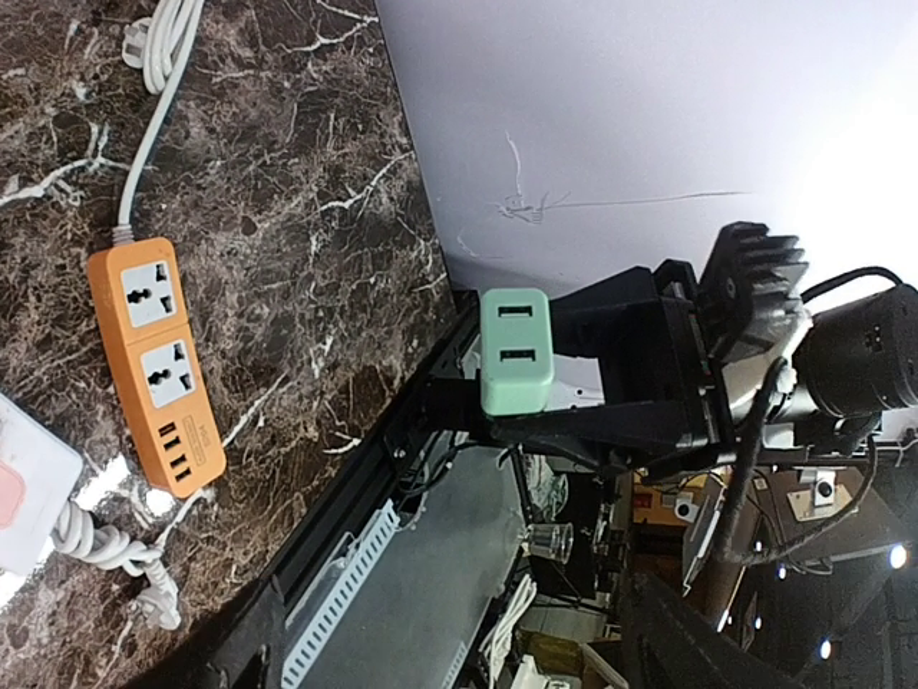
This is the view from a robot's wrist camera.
If the plug located at <515, 349> should be pushed away from the orange strip located at <155, 366>, do the fingers go on its right or left side in the camera image?
Answer:
left
When swapping the plug located at <515, 349> and the orange strip located at <155, 366>, which object travels toward the left of the frame: the plug located at <515, 349> or the orange strip located at <155, 366>?
Answer:
the plug
